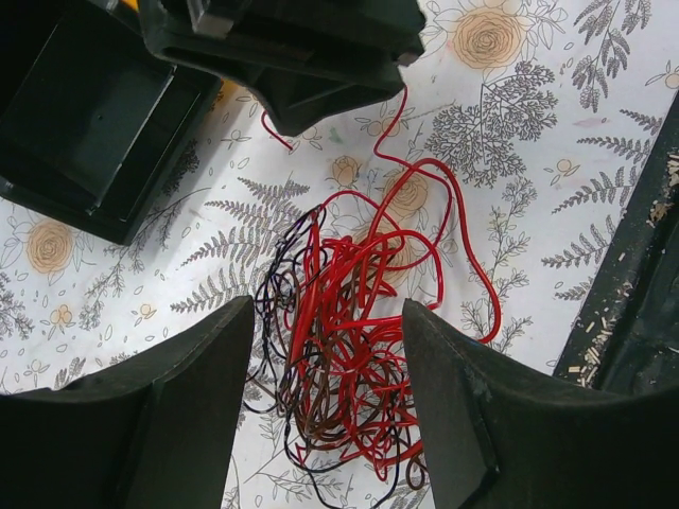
**the depth at the spot at pixel (640, 160)? (Unit: centimetres)**
Estimated at 22.6 centimetres.

**Out of the spot at pixel (505, 384) and the spot at pixel (222, 467), which one is the farther away?**
The spot at pixel (222, 467) is more distant.

**How far off is the spot at pixel (141, 195) from whoever took this picture? (Unit: centimetres)**
Depth: 24.9 centimetres.

